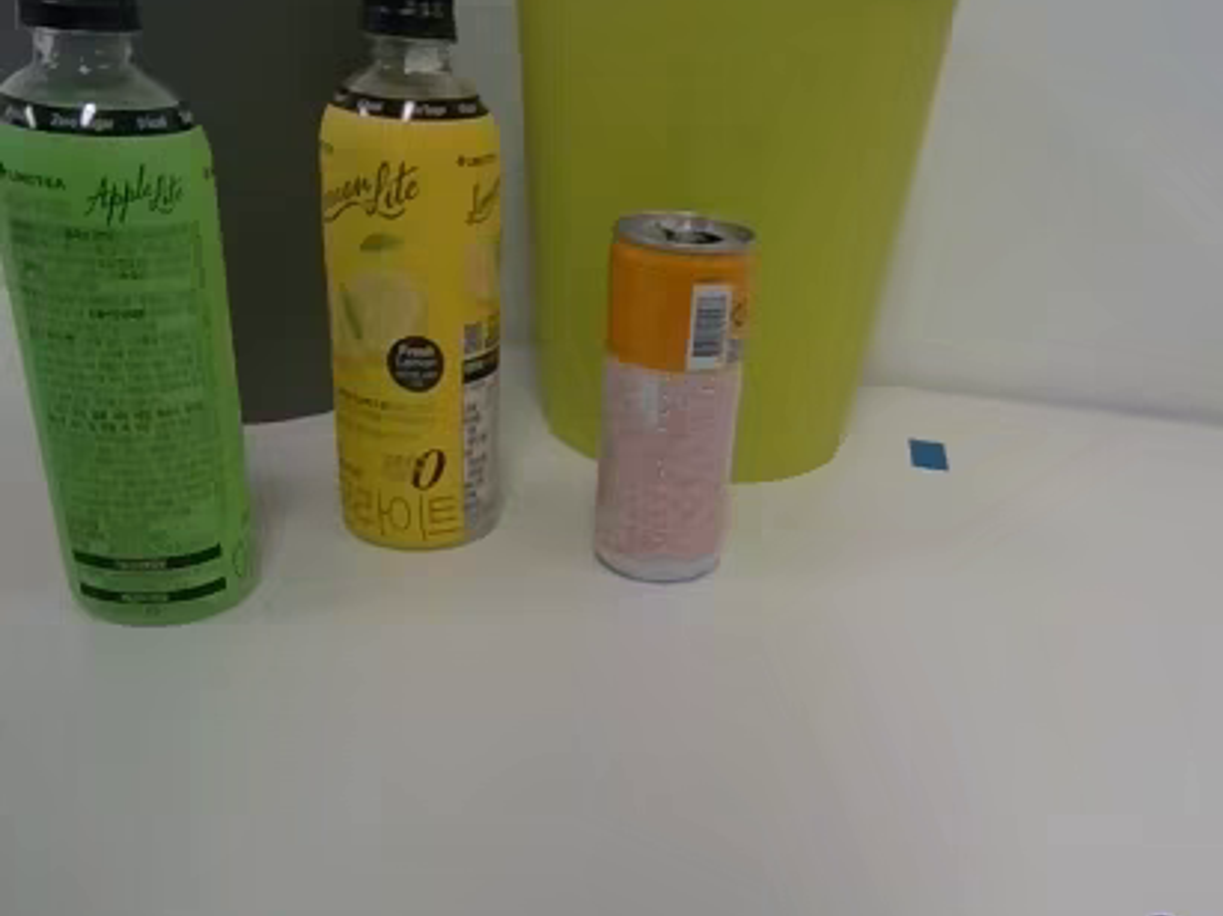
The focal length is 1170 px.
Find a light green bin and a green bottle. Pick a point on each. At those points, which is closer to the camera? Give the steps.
Light green bin: pixel (733, 182), depth ≈ 47.7 cm
Green bottle: pixel (123, 313), depth ≈ 34.9 cm
Depths: 34.9 < 47.7
Answer: green bottle
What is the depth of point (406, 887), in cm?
31.5
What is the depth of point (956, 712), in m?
0.414
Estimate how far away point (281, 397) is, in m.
0.562
